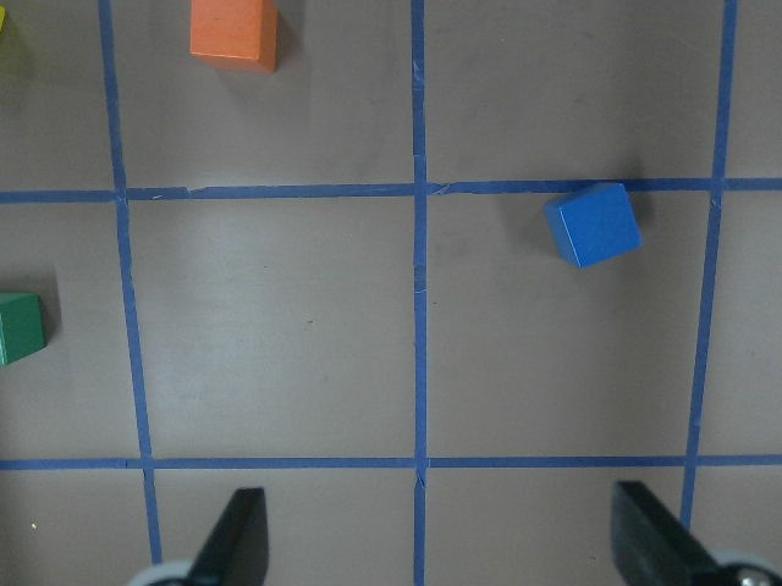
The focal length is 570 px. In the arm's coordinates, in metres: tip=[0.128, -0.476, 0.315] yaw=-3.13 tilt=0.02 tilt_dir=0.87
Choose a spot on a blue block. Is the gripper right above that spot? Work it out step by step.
Blue block: pixel (593, 225)
Where the gripper would land: (416, 317)
Offset right in the image ≈ 0.126 m
Offset up in the image ≈ 0.074 m
Image right, in the arm's axes = (cos(yaw), sin(yaw)) = (cos(-3.13), sin(-3.13)) = (-1.000, -0.012)
Image up, in the arm's axes = (-sin(yaw), cos(yaw)) = (0.012, -1.000)
Move = offset right * image right + offset up * image up = 0.126 * (-1.000, -0.012) + 0.074 * (0.012, -1.000) = (-0.125, -0.076) m
Target = tip + move = (0.128, -0.476) + (-0.125, -0.076) = (0.003, -0.552) m
Length of the move = sqrt((-0.125)^2 + (-0.076)^2) = 0.146 m
Lined up (within 0.02 m)? 0.146 >= 0.02, so no
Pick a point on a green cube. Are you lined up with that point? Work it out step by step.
Green cube: pixel (20, 308)
Where the gripper would land: (416, 317)
Offset right in the image ≈ -0.320 m
Offset up in the image ≈ 0.018 m
Image right, in the arm's axes = (cos(yaw), sin(yaw)) = (cos(-3.13), sin(-3.13)) = (-1.000, -0.012)
Image up, in the arm's axes = (-sin(yaw), cos(yaw)) = (0.012, -1.000)
Move = offset right * image right + offset up * image up = -0.320 * (-1.000, -0.012) + 0.018 * (0.012, -1.000) = (0.320, -0.014) m
Target = tip + move = (0.128, -0.476) + (0.320, -0.014) = (0.448, -0.490) m
Length of the move = sqrt(0.320^2 + (-0.014)^2) = 0.320 m
Lined up (within 0.02 m)? 0.320 >= 0.02, so no
